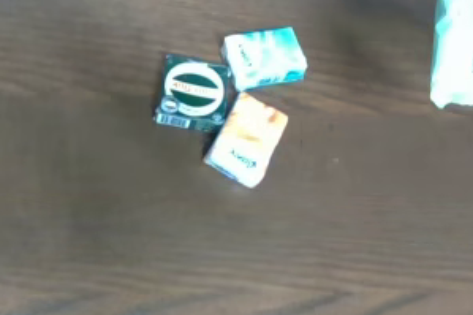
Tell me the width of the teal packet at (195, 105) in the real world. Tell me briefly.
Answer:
Something like 0.064 m.
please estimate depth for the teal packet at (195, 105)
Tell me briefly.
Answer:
The teal packet at (195, 105) sits about 0.475 m away.
